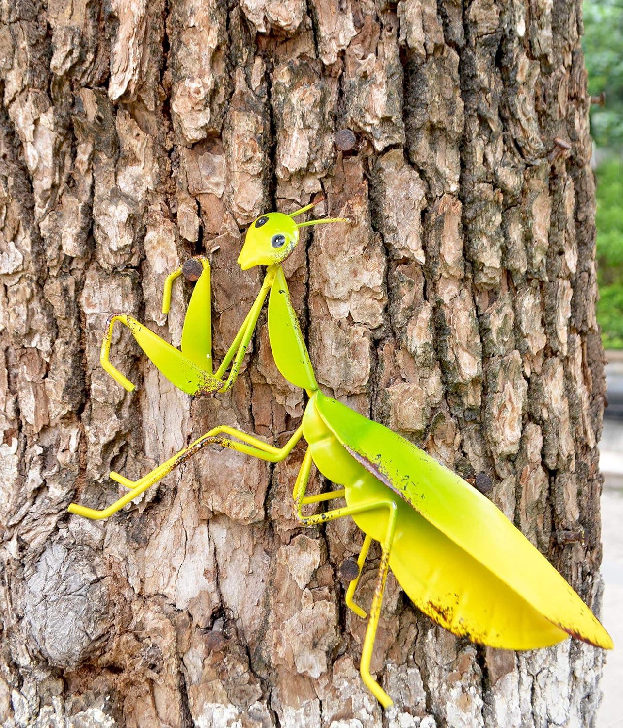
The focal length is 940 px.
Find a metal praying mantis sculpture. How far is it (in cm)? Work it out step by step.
Pixel: (374, 481)
Opposite edges: (167, 295), (611, 645)
Size in pixels = √((611 − 167)² + (645 − 295)²) = 565 px
True size ≈ 30.0 cm
Depth = focal length × true size / size in pixels = 940 × 30.0 / 565 = 49.9 cm
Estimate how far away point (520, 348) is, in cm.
56.6
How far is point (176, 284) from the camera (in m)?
0.539
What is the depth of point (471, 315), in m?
0.548
